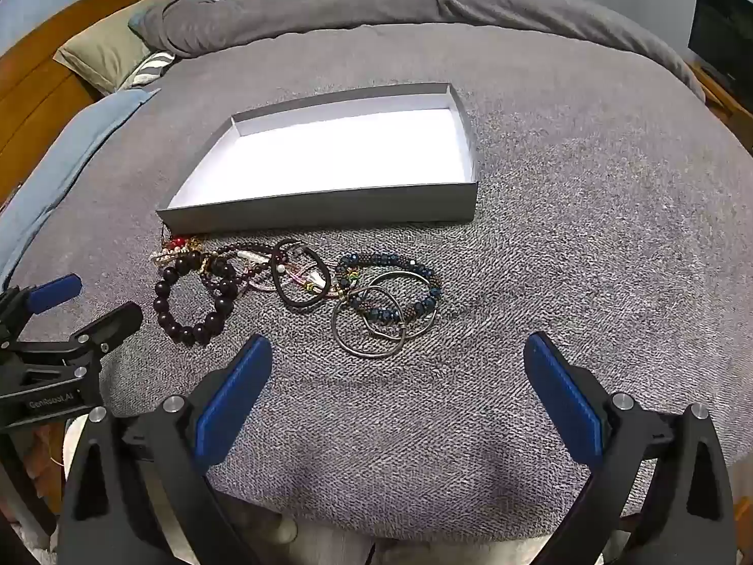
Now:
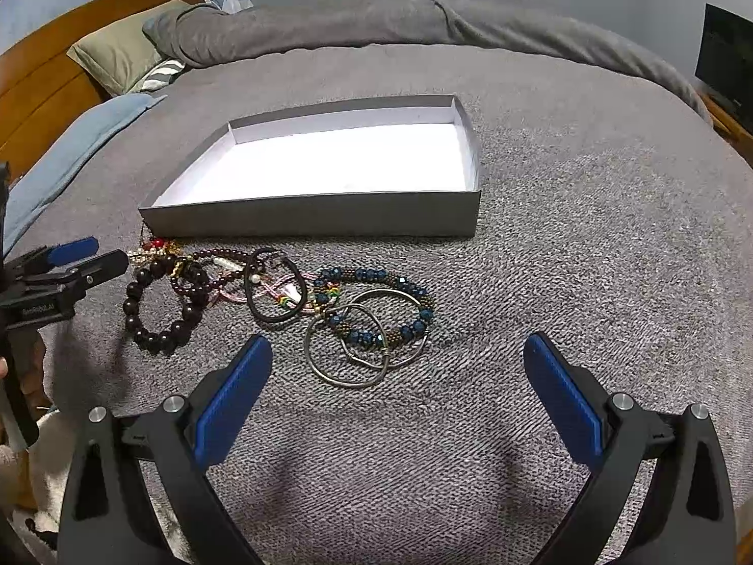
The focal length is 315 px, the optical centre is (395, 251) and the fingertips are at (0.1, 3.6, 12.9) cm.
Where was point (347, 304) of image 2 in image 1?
[366, 286]
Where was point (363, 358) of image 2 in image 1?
[383, 331]
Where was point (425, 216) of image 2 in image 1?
[429, 206]
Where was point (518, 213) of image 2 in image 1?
[511, 197]
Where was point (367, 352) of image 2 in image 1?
[386, 326]
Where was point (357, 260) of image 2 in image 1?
[371, 246]
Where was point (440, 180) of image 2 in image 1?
[439, 167]
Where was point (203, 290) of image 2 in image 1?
[232, 283]
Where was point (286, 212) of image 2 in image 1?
[304, 206]
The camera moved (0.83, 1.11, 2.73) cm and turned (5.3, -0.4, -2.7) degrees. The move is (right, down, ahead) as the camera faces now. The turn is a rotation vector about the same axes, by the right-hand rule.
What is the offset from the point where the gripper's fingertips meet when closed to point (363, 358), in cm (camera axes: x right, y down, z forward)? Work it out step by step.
In image 1: (383, 331)
Lens distortion: too large to triangulate
Depth: about 16.4 cm
Right of the camera: about -1.7 cm
Down from the camera: about 5.8 cm
From the fingertips = (right, down, depth) - fingertips = (-1.7, 5.8, 16.4) - (0.1, 3.6, 12.9) = (-1.8, 2.2, 3.5) cm
Between the fingers? no
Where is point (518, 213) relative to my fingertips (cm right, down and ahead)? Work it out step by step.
In image 1: (511, 197)
Lens distortion: small
Corrected for the turn = (511, 197) rotated by (-5.3, 0.4, 2.7) degrees = (514, 232)
Disparity in y = 232 - 213 = 19 px
Pixels from centre = 232 - 251 = -19 px
Depth = (focal length * move down - pixels from centre * move ahead) / disparity = (315 * 1.11 - (-19) * 2.73) / 19 = (349.65 - (-51.87)) / 19 = 401.52 / 19 = 21.1 cm
Right of the camera: about 8.8 cm
Down from the camera: about -2.7 cm
From the fingertips = (right, down, depth) - fingertips = (8.8, -2.7, 21.1) - (0.1, 3.6, 12.9) = (8.7, -6.3, 8.2) cm
Between the fingers? no
